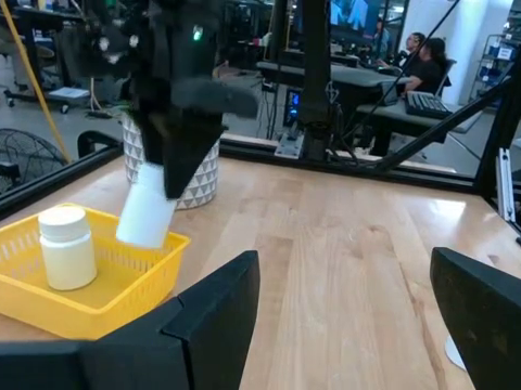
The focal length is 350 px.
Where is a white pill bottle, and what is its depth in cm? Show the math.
Pixel: (64, 228)
Edges: (61, 205), (73, 288)
Apparent span = sqrt((73 - 61)**2 + (288 - 205)**2) = 84 px
True span ~ 7.9 cm
Depth = focal length * true span / apparent span = 350 * 7.9 / 84 = 32.9 cm
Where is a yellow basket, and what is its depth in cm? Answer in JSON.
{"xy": [81, 313], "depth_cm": 25.4}
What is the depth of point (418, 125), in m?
1.157
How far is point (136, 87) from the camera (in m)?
0.272
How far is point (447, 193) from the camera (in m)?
0.742
